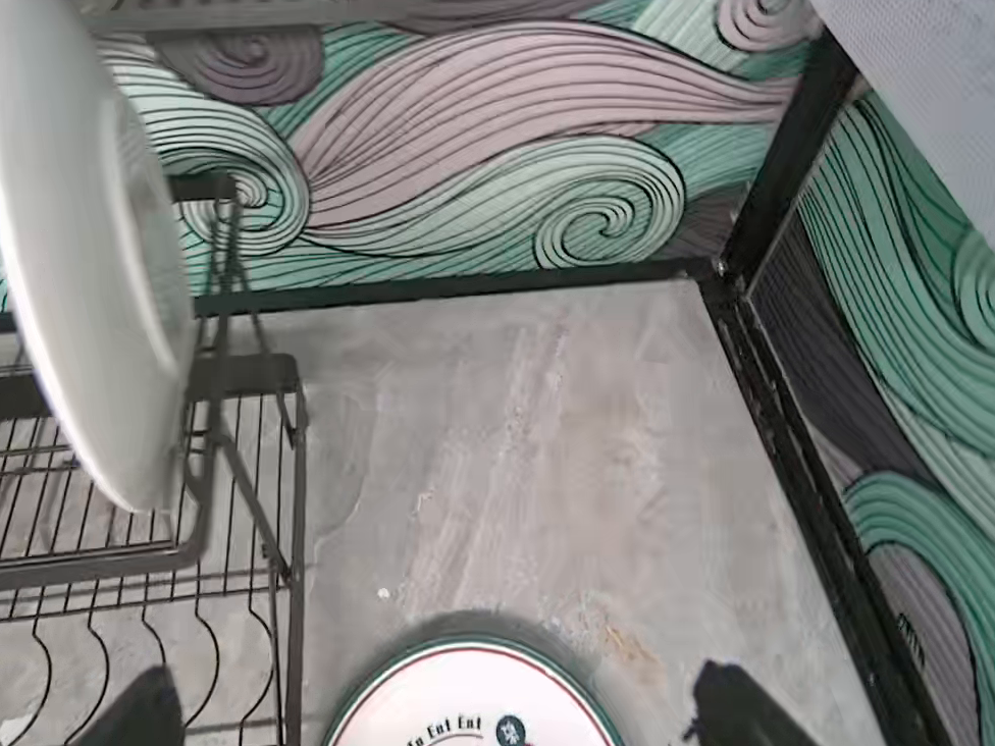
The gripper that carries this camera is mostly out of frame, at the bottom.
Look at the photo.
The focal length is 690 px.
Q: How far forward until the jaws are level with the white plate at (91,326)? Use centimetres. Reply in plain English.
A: 13.8 cm or so.
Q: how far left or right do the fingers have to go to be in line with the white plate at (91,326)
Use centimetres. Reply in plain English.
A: Should be 11.2 cm to the left.
